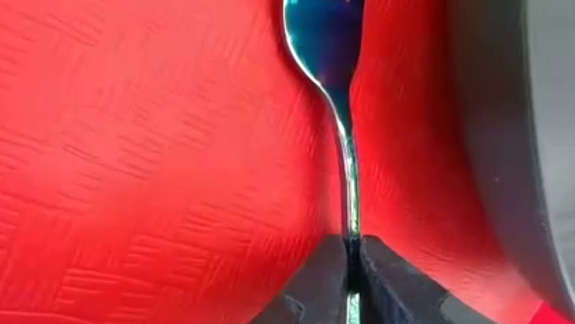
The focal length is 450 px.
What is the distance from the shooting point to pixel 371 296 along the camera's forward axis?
8.4cm

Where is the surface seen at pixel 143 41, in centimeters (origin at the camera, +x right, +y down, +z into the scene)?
(-2.3, -2.0, 7.5)

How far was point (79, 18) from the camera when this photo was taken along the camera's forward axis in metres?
0.070

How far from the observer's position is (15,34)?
2.59 inches

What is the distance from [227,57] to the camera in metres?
0.084

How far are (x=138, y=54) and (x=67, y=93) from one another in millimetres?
12

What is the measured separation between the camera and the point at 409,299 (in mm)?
70

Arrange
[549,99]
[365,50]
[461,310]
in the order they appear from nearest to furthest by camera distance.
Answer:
[461,310], [365,50], [549,99]

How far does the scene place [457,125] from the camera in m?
0.123

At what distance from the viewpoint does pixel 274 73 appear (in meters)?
0.090

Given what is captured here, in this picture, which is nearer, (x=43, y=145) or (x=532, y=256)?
(x=43, y=145)

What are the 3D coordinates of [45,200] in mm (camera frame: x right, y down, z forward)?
(-37, 6, 71)

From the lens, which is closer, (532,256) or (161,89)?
(161,89)

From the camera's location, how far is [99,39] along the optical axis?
0.072 metres

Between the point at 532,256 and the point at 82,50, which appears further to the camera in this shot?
the point at 532,256

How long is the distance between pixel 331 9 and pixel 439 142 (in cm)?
5.2

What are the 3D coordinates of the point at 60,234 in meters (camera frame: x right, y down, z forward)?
(-0.036, 0.012, 0.073)

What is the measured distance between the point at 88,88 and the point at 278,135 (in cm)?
3.6

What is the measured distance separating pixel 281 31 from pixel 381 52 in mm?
29

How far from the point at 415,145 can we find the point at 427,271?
3.9 cm

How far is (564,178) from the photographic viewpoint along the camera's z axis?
170 millimetres

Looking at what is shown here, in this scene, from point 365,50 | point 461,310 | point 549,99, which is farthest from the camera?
point 549,99
